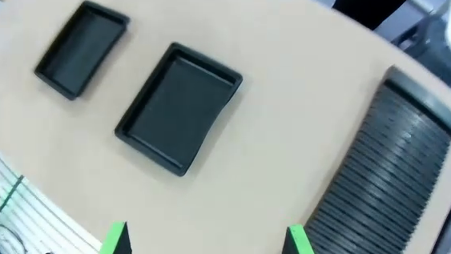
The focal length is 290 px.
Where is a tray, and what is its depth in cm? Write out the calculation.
Location: (167, 121)
Opposite edges: (147, 155), (207, 58)
Size in pixels = sqrt((207 - 147)^2 + (155 - 58)^2) = 114 px
Physical size ≈ 18.7 cm
Depth = focal length * physical size / size in pixels = 290 * 18.7 / 114 = 47.6 cm
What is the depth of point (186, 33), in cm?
49.6
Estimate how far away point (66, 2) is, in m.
0.552
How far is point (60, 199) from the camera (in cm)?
49.6
